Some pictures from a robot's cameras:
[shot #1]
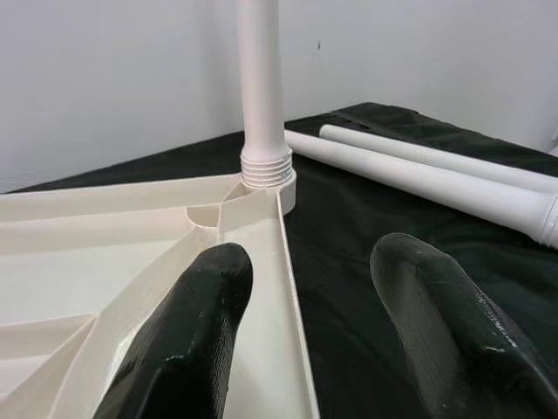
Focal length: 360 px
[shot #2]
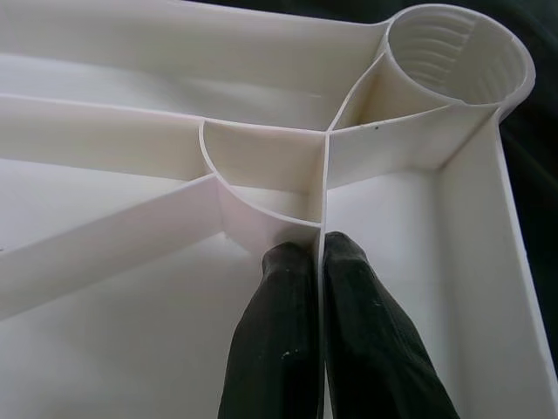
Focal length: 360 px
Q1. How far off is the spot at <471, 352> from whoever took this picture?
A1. approx. 3.9 inches

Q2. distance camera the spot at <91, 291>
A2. approx. 4.4 inches

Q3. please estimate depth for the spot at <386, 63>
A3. approx. 4.9 inches

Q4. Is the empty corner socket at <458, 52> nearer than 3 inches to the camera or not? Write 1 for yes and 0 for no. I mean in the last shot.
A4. 0

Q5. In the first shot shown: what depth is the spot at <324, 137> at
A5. approx. 19.3 inches

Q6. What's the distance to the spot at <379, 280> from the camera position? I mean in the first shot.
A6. approx. 3.9 inches

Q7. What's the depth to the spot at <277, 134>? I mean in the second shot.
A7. approx. 4.1 inches

